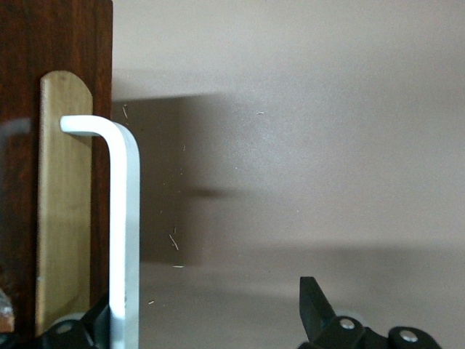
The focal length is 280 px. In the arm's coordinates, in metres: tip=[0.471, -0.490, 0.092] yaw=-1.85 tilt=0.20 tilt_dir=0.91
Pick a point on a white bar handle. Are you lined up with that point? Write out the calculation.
White bar handle: pixel (125, 163)
Spot straight below the gripper: (244, 242)
Offset right in the image ~ -0.023 m
Offset up in the image ~ 0.069 m
Image right, in the arm's axes = (cos(yaw), sin(yaw)) = (cos(-1.85), sin(-1.85)) = (-0.276, -0.961)
Image up, in the arm's axes = (-sin(yaw), cos(yaw)) = (0.961, -0.276)
Move = offset right * image right + offset up * image up = -0.023 * (-0.276, -0.961) + 0.069 * (0.961, -0.276) = (0.073, 0.003) m
Target = tip + move = (0.471, -0.490) + (0.073, 0.003) = (0.544, -0.487) m
Length of the move = sqrt(0.073**2 + 0.003**2) = 0.073 m
Lined up (within 0.02 m)? 0.073 >= 0.02, so no
